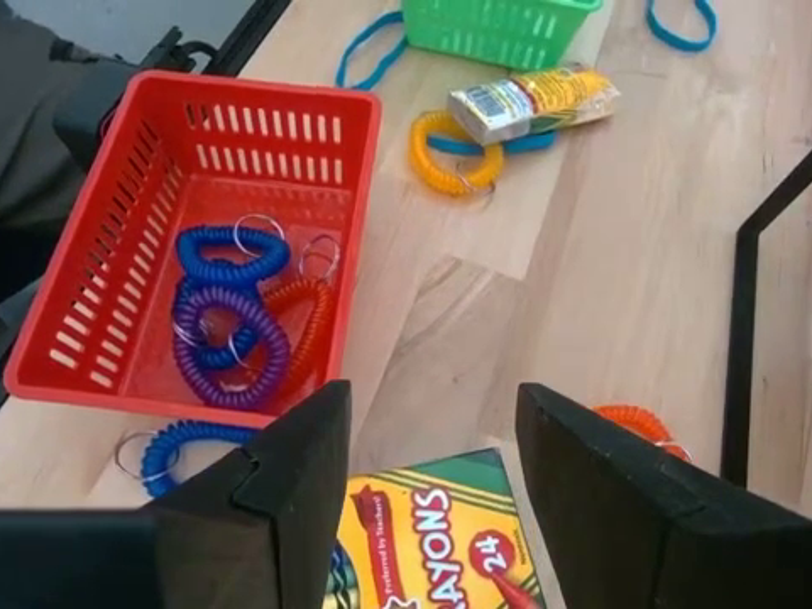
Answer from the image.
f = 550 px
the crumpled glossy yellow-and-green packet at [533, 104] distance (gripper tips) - 22.3cm
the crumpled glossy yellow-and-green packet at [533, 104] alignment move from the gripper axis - 6.2cm to the right; 5.5cm up
